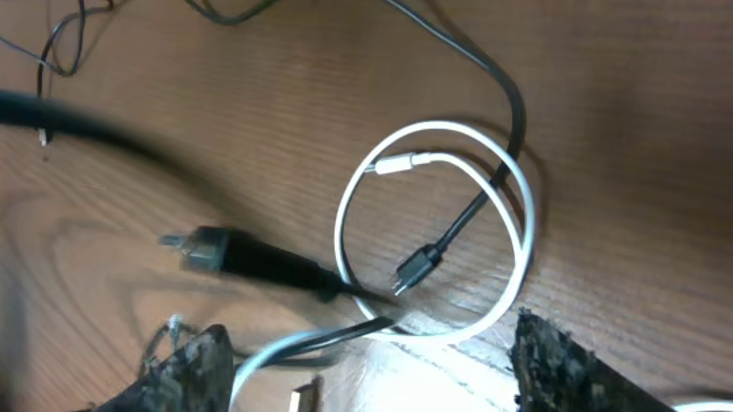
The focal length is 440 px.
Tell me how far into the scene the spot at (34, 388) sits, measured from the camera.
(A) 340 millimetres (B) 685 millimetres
(A) 340 millimetres

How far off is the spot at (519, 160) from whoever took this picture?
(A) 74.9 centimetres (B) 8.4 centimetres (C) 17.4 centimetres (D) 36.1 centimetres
(C) 17.4 centimetres

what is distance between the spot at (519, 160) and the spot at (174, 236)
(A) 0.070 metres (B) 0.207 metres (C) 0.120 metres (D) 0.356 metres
(B) 0.207 metres

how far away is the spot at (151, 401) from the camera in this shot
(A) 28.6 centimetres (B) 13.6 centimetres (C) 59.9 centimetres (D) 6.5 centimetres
(D) 6.5 centimetres

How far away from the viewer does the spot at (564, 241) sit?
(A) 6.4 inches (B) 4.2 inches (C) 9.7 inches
(A) 6.4 inches

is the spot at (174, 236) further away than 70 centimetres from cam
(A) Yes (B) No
(B) No

